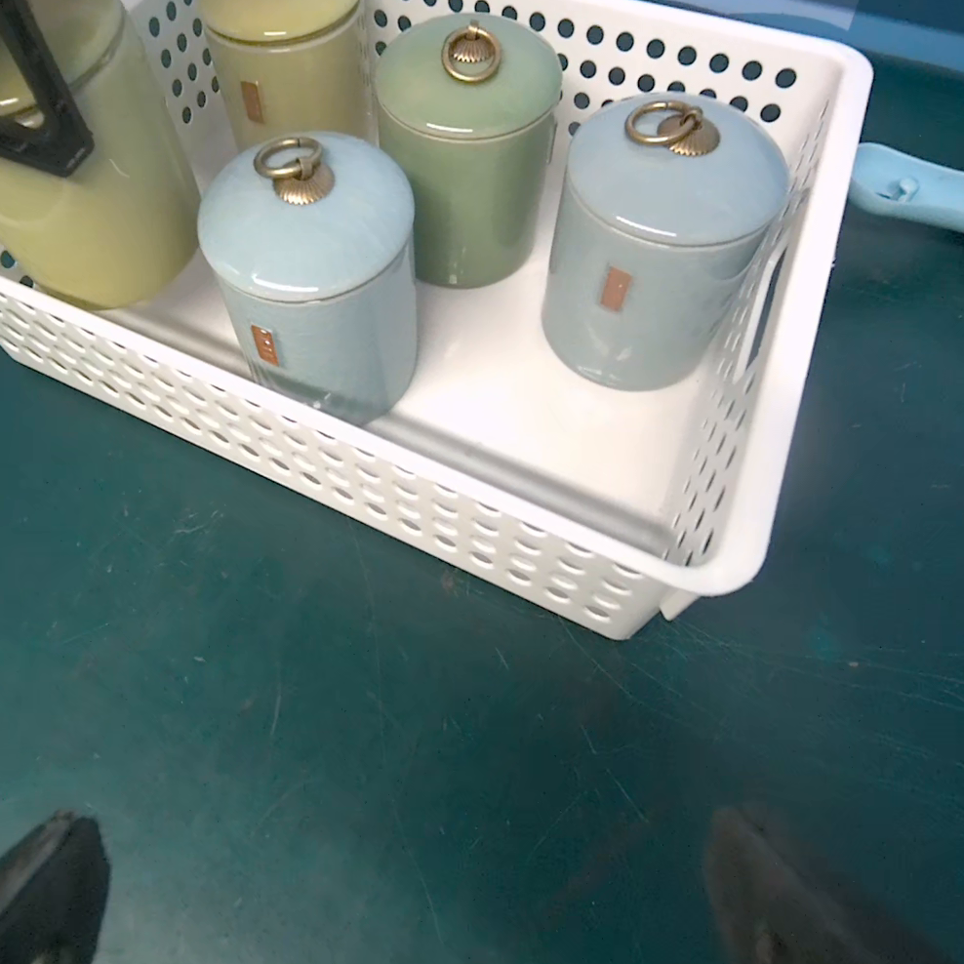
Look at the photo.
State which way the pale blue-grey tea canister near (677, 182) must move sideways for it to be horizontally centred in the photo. left
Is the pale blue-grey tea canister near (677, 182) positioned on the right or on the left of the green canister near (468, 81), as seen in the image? right
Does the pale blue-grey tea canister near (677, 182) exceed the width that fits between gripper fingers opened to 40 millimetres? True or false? true
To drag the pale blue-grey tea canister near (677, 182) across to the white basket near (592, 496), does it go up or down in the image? down
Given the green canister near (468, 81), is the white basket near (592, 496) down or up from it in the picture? down
